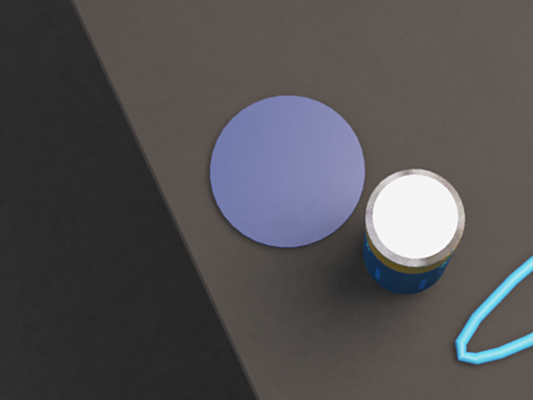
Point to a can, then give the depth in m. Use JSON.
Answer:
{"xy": [411, 230], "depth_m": 0.771}

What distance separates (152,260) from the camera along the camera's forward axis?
5.120 ft

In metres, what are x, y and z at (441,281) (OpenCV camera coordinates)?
(0.109, 0.051, 0.899)

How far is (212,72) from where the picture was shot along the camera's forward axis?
93.2 cm

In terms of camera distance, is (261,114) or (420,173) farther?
(261,114)

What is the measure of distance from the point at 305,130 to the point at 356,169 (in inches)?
1.61

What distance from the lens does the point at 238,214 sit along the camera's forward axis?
910 millimetres

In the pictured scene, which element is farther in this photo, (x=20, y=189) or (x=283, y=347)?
(x=20, y=189)

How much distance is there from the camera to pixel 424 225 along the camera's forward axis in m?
0.771

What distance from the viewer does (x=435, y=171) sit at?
2.991ft

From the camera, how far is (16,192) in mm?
1583

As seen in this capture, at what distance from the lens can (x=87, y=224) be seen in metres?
1.572

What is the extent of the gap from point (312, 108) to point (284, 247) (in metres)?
0.091

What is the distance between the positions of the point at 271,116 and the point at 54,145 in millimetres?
711

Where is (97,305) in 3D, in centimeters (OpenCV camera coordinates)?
(-18.1, 11.3, 155.5)

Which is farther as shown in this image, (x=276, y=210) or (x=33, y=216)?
(x=33, y=216)

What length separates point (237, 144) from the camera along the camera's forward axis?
0.918 meters

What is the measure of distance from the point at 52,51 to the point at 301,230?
0.774 metres
